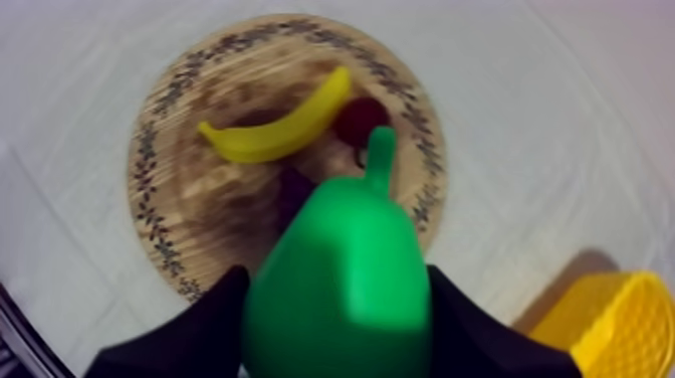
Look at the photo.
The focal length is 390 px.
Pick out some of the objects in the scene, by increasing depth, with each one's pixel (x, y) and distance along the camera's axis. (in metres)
- yellow toy banana: [288, 135], 0.326 m
- dark red toy cherry: [354, 125], 0.335 m
- round wooden plate: [198, 214], 0.343 m
- yellow plastic corn: [615, 325], 0.402 m

